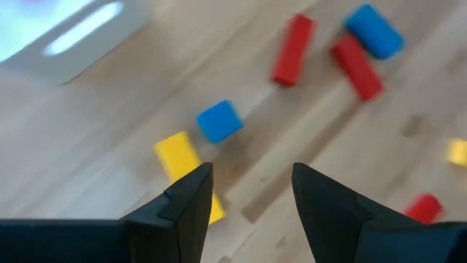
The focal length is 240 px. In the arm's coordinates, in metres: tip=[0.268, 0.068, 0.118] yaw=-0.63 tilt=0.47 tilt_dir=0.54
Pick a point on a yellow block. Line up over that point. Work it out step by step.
Yellow block: pixel (176, 152)
Where the gripper would land: (219, 162)
Offset right in the image ≈ -0.043 m
Offset up in the image ≈ 0.010 m
Image right, in the arm's axes = (cos(yaw), sin(yaw)) = (cos(-0.63), sin(-0.63)) = (0.808, -0.589)
Image up, in the arm's axes = (-sin(yaw), cos(yaw)) = (0.589, 0.808)
Move = offset right × image right + offset up × image up = -0.043 × (0.808, -0.589) + 0.010 × (0.589, 0.808) = (-0.029, 0.033) m
Target = tip + move = (0.268, 0.068) + (-0.029, 0.033) = (0.239, 0.101) m
Distance to move = √((-0.029)² + 0.033²) = 0.044 m
Lined up before moving (within 0.02 m)? 0.044 ≥ 0.02, so no
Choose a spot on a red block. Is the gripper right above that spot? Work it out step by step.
Red block: pixel (347, 51)
Where the gripper would land: (219, 162)
Offset right in the image ≈ 0.142 m
Offset up in the image ≈ 0.123 m
Image right, in the arm's axes = (cos(yaw), sin(yaw)) = (cos(-0.63), sin(-0.63)) = (0.808, -0.589)
Image up, in the arm's axes = (-sin(yaw), cos(yaw)) = (0.589, 0.808)
Move = offset right × image right + offset up × image up = 0.142 × (0.808, -0.589) + 0.123 × (0.589, 0.808) = (0.187, 0.016) m
Target = tip + move = (0.268, 0.068) + (0.187, 0.016) = (0.455, 0.084) m
Distance to move = √(0.187² + 0.016²) = 0.188 m
Lined up (within 0.02 m)? 0.188 ≥ 0.02, so no
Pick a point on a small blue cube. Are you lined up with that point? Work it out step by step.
Small blue cube: pixel (220, 123)
Where the gripper would land: (219, 162)
Offset right in the image ≈ -0.004 m
Offset up in the image ≈ 0.036 m
Image right, in the arm's axes = (cos(yaw), sin(yaw)) = (cos(-0.63), sin(-0.63)) = (0.808, -0.589)
Image up, in the arm's axes = (-sin(yaw), cos(yaw)) = (0.589, 0.808)
Move = offset right × image right + offset up × image up = -0.004 × (0.808, -0.589) + 0.036 × (0.589, 0.808) = (0.018, 0.031) m
Target = tip + move = (0.268, 0.068) + (0.018, 0.031) = (0.286, 0.099) m
Distance to move = √(0.018² + 0.031²) = 0.036 m
Lined up (within 0.02 m)? 0.036 ≥ 0.02, so no
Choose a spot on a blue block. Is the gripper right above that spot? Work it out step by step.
Blue block: pixel (367, 25)
Where the gripper would land: (219, 162)
Offset right in the image ≈ 0.160 m
Offset up in the image ≈ 0.150 m
Image right, in the arm's axes = (cos(yaw), sin(yaw)) = (cos(-0.63), sin(-0.63)) = (0.808, -0.589)
Image up, in the arm's axes = (-sin(yaw), cos(yaw)) = (0.589, 0.808)
Move = offset right × image right + offset up × image up = 0.160 × (0.808, -0.589) + 0.150 × (0.589, 0.808) = (0.218, 0.027) m
Target = tip + move = (0.268, 0.068) + (0.218, 0.027) = (0.486, 0.095) m
Distance to move = √(0.218² + 0.027²) = 0.220 m
Lined up (within 0.02 m)? 0.220 ≥ 0.02, so no
